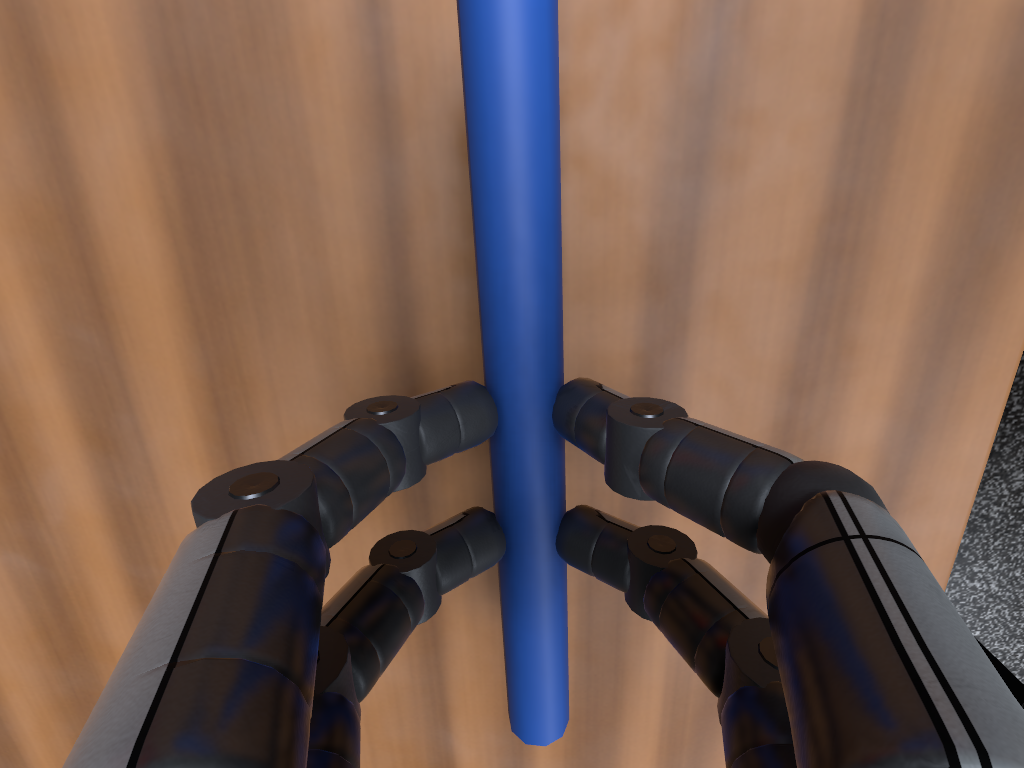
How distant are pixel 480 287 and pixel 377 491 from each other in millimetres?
49

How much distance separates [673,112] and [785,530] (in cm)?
12.7

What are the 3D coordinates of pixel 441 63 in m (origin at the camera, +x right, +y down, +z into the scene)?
(-0.020, -0.093, 0.147)

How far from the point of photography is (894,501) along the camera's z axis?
0.642 feet

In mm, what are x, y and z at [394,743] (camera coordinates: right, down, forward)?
(-57, 175, 247)

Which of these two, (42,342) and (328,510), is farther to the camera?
(42,342)

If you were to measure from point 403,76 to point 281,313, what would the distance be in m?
0.085

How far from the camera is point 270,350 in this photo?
17.8 centimetres

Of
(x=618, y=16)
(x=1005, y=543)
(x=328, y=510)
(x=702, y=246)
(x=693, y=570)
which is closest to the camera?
(x=328, y=510)

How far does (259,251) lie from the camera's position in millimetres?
167

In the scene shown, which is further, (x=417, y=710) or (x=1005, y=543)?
(x=1005, y=543)

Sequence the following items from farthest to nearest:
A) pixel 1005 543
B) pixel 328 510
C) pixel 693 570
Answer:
pixel 1005 543 > pixel 693 570 > pixel 328 510

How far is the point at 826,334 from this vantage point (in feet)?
0.568

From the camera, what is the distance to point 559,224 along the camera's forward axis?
11.2 cm

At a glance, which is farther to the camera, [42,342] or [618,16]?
[42,342]

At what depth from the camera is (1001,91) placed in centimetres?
14.7

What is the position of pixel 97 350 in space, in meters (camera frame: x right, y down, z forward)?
(-0.146, -0.012, 0.179)

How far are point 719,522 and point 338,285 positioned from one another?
0.452ft

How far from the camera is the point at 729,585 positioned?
0.356 ft

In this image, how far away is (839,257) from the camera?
0.164 meters

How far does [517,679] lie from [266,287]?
0.486 ft

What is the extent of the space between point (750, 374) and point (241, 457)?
19.0 centimetres

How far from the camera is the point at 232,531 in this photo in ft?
0.221
